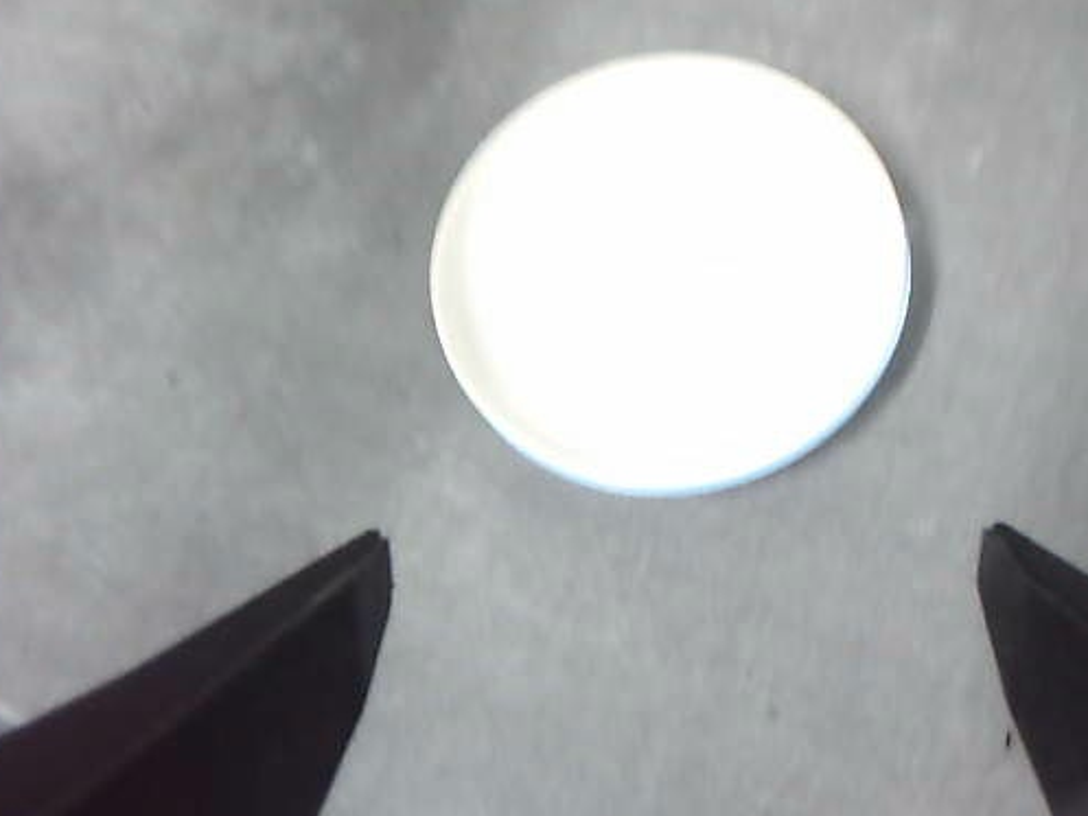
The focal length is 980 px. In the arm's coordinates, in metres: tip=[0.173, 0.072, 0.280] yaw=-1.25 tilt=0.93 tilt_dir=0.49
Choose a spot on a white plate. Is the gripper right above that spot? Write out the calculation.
White plate: at (670, 261)
Going straight down, the gripper lands at: (841, 789)
Error right in the picture: about -0.061 m
Error up in the picture: about 0.216 m
Picture right, in the arm's axes = (cos(yaw), sin(yaw)) = (cos(-1.25), sin(-1.25)) = (0.315, -0.949)
Picture up, in the arm's axes = (-sin(yaw), cos(yaw)) = (0.949, 0.315)
Move = error right * picture right + error up * picture up = -0.061 * (0.315, -0.949) + 0.216 * (0.949, 0.315) = (0.186, 0.126) m
New position = tip + move = (0.173, 0.072) + (0.186, 0.126) = (0.359, 0.198) m
Length of the move = sqrt(0.186^2 + 0.126^2) = 0.225 m
Lined up (within 0.02 m)? 0.225 >= 0.02, so no
